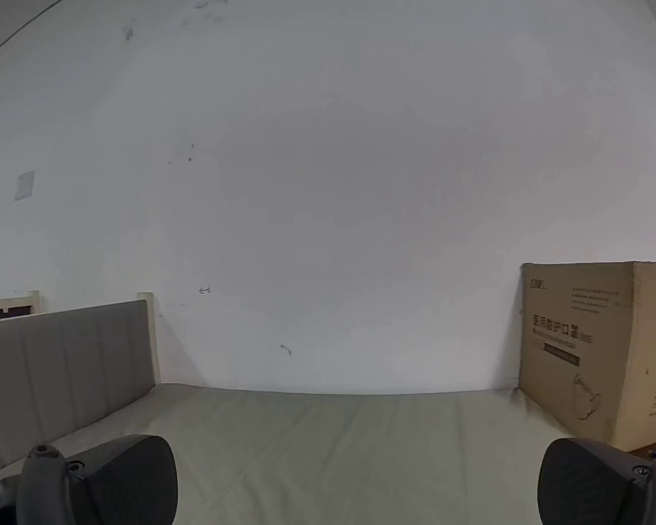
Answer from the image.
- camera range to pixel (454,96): 1157 millimetres
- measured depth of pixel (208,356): 1236 millimetres
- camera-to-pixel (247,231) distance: 1233 millimetres
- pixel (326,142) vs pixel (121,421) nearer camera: pixel (121,421)
